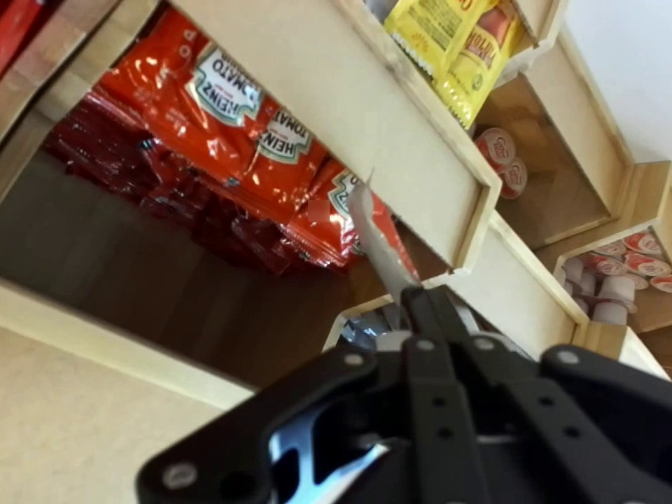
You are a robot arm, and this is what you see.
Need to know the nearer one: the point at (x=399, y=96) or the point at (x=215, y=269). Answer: The point at (x=399, y=96).
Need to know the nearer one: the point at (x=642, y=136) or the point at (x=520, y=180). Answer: The point at (x=642, y=136).
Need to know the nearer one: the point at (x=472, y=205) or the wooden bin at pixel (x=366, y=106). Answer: The wooden bin at pixel (x=366, y=106).
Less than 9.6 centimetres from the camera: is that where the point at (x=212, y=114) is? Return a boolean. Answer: False
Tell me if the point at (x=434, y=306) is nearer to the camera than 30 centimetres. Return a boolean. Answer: True
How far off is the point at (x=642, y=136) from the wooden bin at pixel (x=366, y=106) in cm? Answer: About 25.7 centimetres.
